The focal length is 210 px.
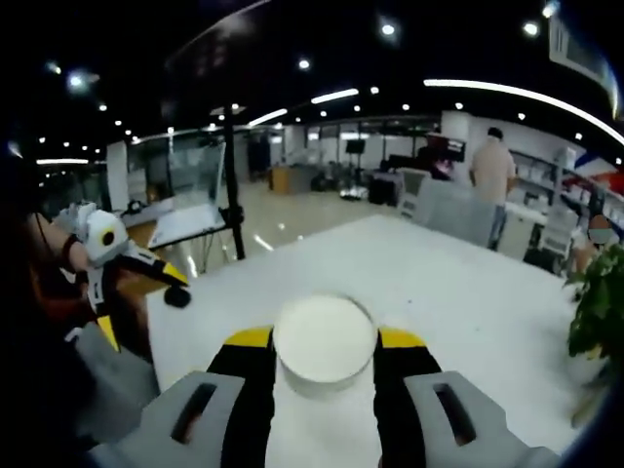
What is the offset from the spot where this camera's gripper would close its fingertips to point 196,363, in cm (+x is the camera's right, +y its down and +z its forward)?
(-25.7, 19.0, 16.6)

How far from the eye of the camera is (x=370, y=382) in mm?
287

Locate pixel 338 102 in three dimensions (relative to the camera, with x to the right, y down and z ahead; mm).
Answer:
(470, -3831, 4970)

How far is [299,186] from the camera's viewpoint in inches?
203.29

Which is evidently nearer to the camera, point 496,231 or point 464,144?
point 496,231

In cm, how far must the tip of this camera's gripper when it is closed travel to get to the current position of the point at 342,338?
3.4

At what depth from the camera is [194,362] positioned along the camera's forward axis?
0.29m

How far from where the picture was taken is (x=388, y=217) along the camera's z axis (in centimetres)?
116.7

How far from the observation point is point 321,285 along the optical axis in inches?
22.36

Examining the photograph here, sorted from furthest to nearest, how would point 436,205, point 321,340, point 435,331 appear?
point 436,205 → point 435,331 → point 321,340

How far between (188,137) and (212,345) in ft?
19.77

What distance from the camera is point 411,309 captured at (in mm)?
460

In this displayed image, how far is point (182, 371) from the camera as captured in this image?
26.5 cm

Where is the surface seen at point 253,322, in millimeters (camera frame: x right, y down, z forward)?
(-154, 191, 423)

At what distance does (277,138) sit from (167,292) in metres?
5.86

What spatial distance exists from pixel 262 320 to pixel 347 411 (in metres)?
0.28

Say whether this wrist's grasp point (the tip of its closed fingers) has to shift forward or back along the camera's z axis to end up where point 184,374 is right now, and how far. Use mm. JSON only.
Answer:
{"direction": "forward", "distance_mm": 133}

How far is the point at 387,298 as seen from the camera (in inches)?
19.86

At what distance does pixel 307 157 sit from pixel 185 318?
5.47 metres

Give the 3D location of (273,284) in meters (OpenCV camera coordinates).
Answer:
(-0.138, 0.132, 0.567)

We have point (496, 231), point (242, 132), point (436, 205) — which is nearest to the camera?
point (436, 205)

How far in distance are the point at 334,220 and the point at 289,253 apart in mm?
2853

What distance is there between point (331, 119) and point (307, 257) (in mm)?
5682

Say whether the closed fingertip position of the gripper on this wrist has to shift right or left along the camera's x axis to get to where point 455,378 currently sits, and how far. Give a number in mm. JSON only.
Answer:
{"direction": "right", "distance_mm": 37}

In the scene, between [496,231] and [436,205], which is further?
[496,231]

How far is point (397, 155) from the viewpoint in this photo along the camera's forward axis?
4460 mm
